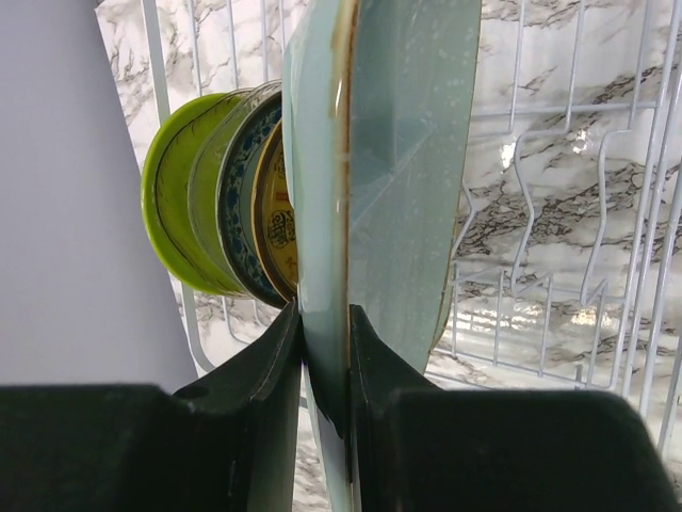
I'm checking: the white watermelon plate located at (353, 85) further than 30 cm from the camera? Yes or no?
no white watermelon plate in view
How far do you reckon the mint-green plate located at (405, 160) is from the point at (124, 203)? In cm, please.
46.3 cm
